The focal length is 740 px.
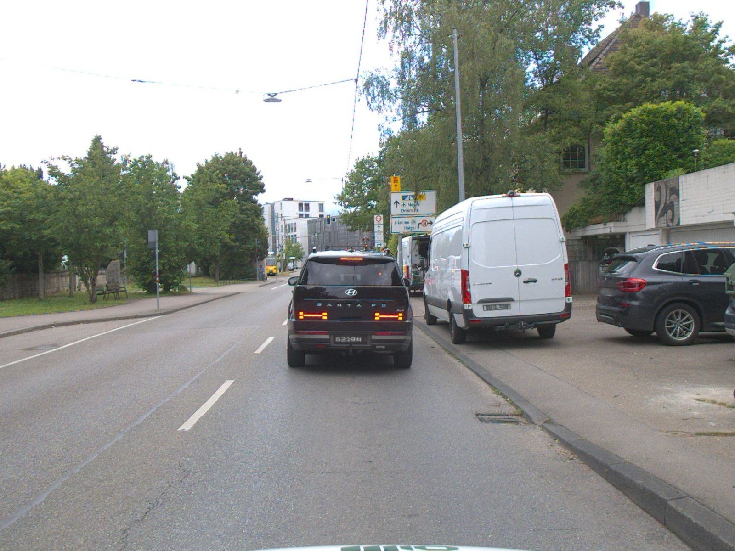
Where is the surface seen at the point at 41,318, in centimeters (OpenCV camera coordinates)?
(-1044, 133, 2369)

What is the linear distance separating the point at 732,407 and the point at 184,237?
3699 cm

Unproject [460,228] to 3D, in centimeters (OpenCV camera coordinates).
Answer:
(172, -82, 1364)

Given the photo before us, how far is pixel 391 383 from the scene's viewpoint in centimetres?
988

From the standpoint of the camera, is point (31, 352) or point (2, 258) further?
point (2, 258)

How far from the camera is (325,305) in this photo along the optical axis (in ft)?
34.1

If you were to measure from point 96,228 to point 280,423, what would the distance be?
24544mm

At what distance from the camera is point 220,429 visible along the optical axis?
6961mm

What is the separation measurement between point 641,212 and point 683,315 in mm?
12581

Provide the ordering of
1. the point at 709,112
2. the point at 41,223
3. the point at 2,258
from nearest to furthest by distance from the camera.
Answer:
the point at 709,112 → the point at 41,223 → the point at 2,258

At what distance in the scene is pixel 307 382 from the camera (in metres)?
9.85

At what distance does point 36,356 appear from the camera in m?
14.6

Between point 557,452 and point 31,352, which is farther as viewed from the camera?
point 31,352

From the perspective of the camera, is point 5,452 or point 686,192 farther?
point 686,192

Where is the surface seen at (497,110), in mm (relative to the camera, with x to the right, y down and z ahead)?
(4572, -5531, 26100)

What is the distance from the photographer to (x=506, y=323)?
42.4ft

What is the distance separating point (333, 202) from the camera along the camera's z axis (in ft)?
235

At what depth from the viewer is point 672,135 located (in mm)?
22128

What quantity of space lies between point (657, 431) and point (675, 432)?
15 centimetres

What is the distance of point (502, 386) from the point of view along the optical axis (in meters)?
9.51

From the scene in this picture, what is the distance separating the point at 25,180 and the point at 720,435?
3883cm

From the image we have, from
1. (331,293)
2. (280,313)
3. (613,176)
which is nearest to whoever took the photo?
(331,293)

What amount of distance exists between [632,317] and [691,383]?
3807 mm
